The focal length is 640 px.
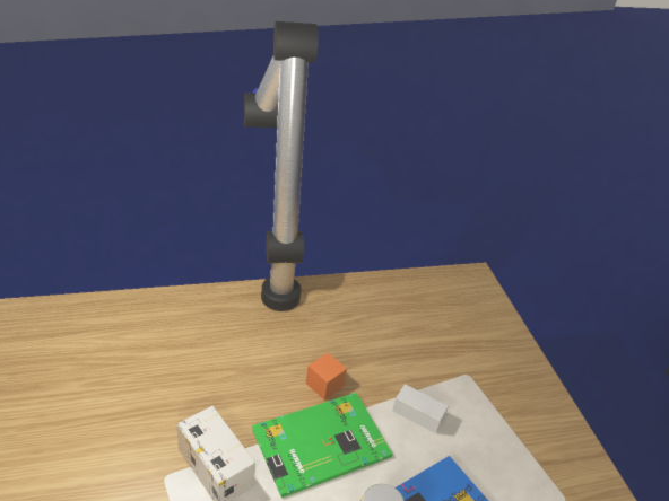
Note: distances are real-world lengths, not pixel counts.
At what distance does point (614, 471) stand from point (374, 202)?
187.0 cm

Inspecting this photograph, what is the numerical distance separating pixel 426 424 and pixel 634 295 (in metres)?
1.76

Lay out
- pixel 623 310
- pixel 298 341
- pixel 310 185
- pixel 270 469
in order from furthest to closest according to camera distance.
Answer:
1. pixel 310 185
2. pixel 623 310
3. pixel 298 341
4. pixel 270 469

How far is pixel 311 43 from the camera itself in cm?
106.2

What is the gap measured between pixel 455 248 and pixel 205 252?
3.359ft

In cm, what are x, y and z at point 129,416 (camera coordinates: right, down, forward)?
(-35.1, 28.5, 109.2)

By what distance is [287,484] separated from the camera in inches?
39.91

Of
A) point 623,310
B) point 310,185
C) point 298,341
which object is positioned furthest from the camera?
point 310,185

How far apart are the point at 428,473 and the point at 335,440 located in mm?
165

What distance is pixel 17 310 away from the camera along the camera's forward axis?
125.1 centimetres

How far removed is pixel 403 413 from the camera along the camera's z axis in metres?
1.15

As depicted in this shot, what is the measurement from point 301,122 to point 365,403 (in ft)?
1.72

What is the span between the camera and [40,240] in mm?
2405

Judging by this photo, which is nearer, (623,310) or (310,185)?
(623,310)

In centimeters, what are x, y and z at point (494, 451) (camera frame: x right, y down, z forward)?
(28.2, 35.5, 111.7)

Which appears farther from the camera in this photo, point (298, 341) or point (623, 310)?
point (623, 310)

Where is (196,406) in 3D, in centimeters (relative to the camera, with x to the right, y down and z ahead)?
(-24.4, 27.6, 112.3)

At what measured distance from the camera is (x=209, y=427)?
101.1 centimetres

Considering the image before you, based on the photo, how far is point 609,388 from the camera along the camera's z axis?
214.5cm

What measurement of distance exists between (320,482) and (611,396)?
4.757ft

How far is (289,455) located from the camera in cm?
105.5

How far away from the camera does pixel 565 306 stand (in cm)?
245.1
